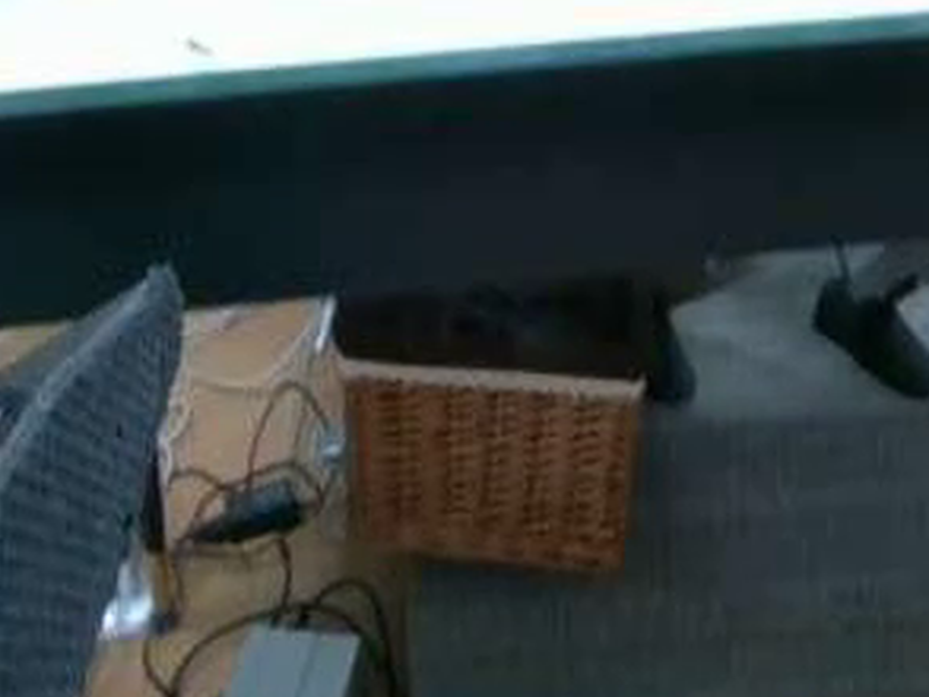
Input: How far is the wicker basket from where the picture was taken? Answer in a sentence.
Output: Along the camera's viewing axis, the wicker basket is 104.6cm out.
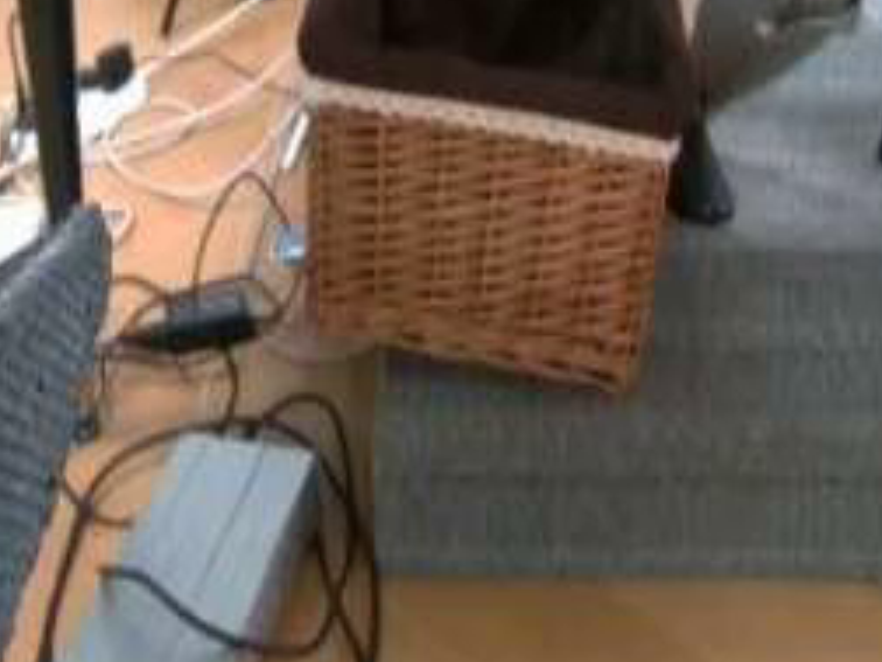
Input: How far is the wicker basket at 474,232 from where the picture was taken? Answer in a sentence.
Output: Along the camera's viewing axis, the wicker basket at 474,232 is 93.7cm out.
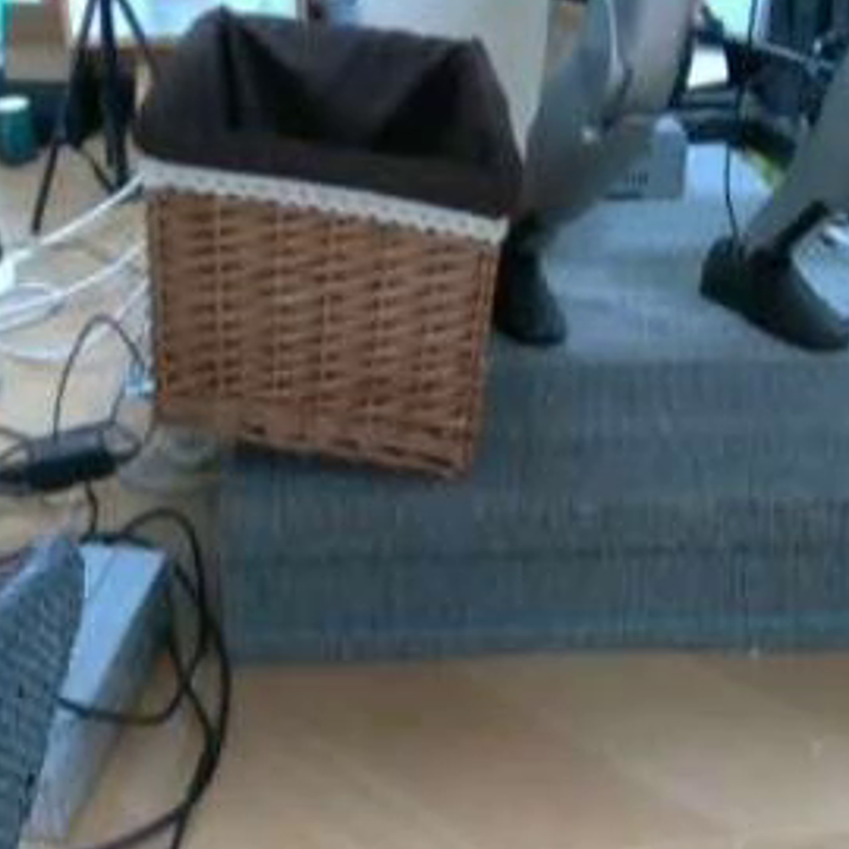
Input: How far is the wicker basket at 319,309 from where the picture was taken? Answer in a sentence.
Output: Along the camera's viewing axis, the wicker basket at 319,309 is 86.5cm out.
